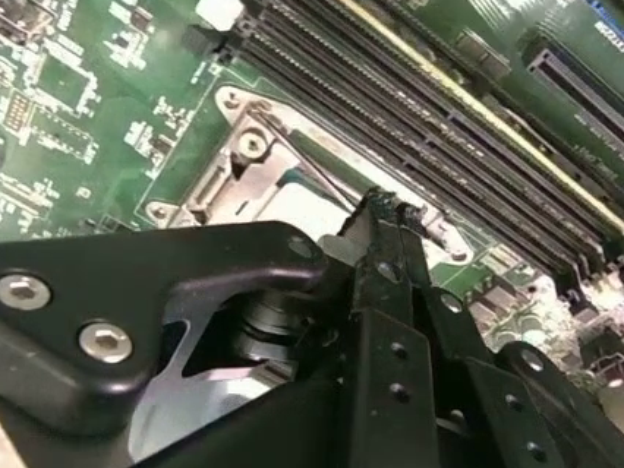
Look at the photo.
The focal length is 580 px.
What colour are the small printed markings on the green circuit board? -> White
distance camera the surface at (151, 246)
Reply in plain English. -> Close to 9.0 centimetres.
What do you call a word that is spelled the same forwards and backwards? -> A word that reads the same in both directions is called a palindrome.
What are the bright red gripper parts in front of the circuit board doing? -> The gripper parts are black, not bright red, and they are reaching over the metal socket area on the board.
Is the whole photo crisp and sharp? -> No, the photo looks somewhat soft and grainy, with fine details on the board blurred.
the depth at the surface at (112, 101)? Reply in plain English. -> Estimated at 18.9 centimetres.
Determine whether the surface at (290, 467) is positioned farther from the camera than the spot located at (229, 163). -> Nope
